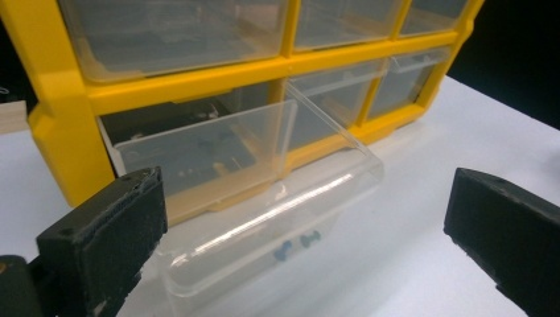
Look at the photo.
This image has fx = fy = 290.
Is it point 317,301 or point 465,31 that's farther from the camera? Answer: point 465,31
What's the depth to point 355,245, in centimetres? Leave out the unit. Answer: 22.8
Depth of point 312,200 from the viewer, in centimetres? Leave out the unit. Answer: 12.6
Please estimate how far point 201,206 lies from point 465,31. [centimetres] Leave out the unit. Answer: 33.2
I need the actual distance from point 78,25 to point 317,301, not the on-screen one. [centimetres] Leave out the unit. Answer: 19.8
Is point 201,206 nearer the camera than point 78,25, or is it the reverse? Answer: point 78,25
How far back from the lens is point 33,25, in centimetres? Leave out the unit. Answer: 10.2
